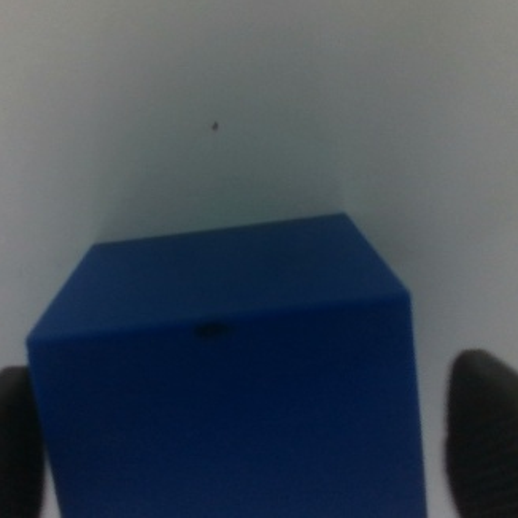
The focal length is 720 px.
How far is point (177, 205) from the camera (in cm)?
14.5
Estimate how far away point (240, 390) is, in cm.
10.1
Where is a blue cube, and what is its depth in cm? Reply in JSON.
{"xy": [221, 342], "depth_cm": 10.0}
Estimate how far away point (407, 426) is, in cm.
10.4
